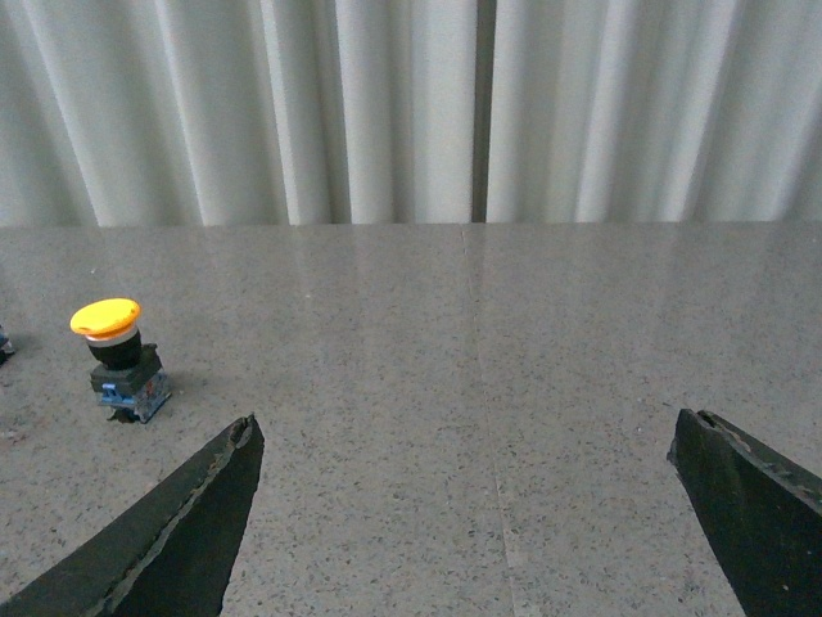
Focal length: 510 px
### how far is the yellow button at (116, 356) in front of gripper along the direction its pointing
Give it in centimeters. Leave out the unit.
18.5

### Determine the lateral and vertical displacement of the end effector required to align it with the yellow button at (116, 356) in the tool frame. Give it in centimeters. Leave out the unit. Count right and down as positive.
(-19.3, 11.2)

